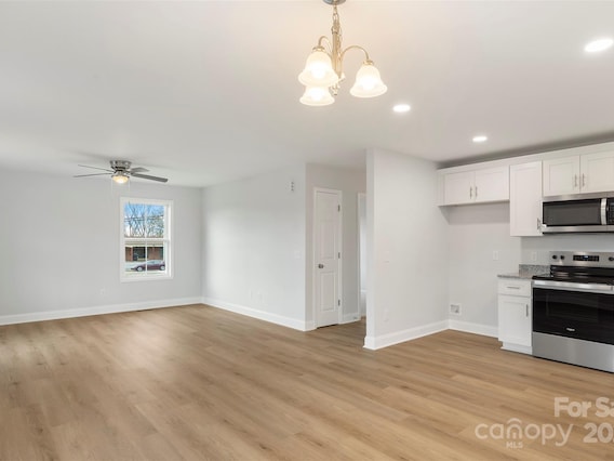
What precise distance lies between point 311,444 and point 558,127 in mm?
3740

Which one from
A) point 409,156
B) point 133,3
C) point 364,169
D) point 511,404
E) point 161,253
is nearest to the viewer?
point 133,3

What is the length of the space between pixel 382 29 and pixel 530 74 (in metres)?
1.24

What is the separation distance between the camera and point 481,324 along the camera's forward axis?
539 centimetres

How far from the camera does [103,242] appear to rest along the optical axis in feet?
24.0

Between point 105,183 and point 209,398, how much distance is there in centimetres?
547

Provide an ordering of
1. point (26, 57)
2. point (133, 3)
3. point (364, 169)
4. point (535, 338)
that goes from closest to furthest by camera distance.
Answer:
point (133, 3) → point (26, 57) → point (535, 338) → point (364, 169)

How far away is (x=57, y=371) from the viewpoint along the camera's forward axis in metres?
4.10

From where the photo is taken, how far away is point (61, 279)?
691 centimetres

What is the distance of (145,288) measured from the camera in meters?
7.78

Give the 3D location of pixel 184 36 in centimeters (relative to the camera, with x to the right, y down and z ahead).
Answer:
(-70, -111, 224)

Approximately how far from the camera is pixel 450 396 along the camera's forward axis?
327cm

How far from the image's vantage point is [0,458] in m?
2.47

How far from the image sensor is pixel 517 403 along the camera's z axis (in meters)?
3.11

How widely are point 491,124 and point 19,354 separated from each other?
590 centimetres

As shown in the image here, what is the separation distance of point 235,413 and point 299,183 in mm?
3613

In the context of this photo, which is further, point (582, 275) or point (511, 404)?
point (582, 275)

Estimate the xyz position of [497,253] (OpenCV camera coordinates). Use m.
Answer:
(2.63, 0.32, 5.25)

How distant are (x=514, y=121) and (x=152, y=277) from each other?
6.89 m

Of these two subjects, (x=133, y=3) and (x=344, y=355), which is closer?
(x=133, y=3)

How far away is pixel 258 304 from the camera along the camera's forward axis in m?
6.73

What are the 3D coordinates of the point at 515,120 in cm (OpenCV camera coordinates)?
(200, -105, 366)

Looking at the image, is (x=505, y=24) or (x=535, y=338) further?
(x=535, y=338)
